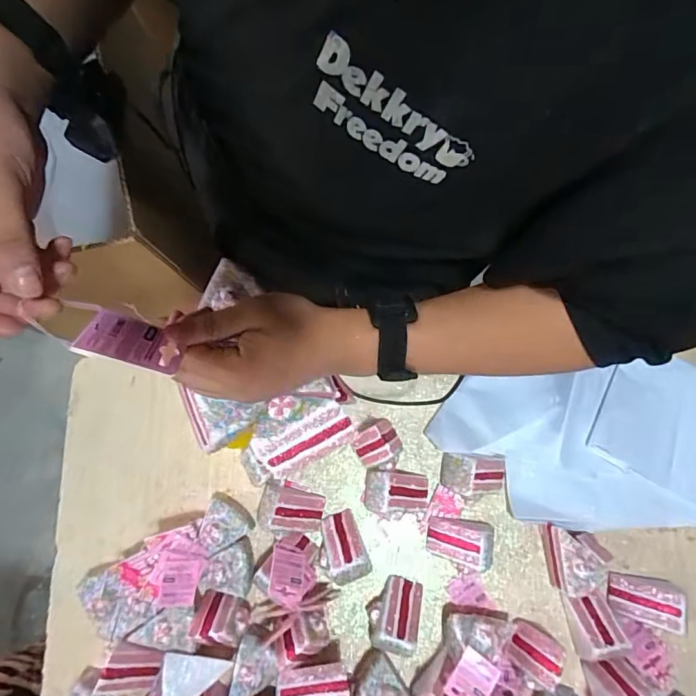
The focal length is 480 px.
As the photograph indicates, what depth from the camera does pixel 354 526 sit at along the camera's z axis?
0.670 m

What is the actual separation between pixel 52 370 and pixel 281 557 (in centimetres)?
135.4

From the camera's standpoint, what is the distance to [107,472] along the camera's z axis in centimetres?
72.5

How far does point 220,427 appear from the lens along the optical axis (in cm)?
43.1

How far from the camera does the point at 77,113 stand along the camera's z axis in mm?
334

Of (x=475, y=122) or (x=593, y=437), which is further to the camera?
(x=593, y=437)

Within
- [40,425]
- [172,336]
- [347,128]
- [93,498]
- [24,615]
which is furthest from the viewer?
[40,425]

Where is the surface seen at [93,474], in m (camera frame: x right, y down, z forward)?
(-0.387, 0.192, 0.722)

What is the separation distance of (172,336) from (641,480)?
2.232 ft

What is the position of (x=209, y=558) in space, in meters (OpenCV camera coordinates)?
(-0.184, 0.281, 0.634)

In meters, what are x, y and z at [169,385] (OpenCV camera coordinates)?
(-0.282, 0.060, 0.753)

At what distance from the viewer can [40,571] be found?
1.433m

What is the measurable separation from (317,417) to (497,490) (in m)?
0.406

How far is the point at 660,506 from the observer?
680mm

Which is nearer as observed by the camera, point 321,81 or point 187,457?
point 321,81

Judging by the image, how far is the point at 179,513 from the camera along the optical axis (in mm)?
705

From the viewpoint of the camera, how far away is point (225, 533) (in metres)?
0.642

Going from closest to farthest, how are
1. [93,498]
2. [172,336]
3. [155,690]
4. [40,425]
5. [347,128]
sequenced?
[347,128] → [172,336] → [155,690] → [93,498] → [40,425]

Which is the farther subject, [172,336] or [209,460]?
[209,460]

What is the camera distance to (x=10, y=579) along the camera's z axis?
139.3 centimetres

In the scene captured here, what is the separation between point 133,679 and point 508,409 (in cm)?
61.2

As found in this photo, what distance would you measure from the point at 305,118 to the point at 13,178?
0.162m
